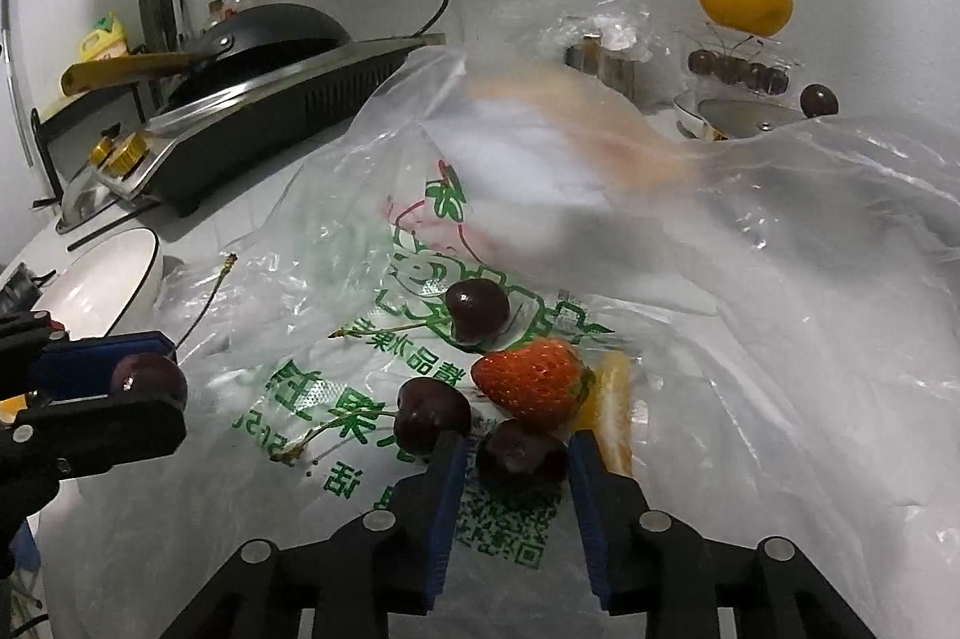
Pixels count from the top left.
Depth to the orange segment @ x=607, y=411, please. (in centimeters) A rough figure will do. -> About 13 centimeters.
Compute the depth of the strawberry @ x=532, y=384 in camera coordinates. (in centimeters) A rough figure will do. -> The camera is 13 centimeters from the strawberry @ x=532, y=384.
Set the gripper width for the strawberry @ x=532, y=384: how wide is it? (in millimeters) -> Close to 31 millimeters.
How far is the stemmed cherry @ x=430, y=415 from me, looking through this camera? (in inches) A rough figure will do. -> 5 inches.
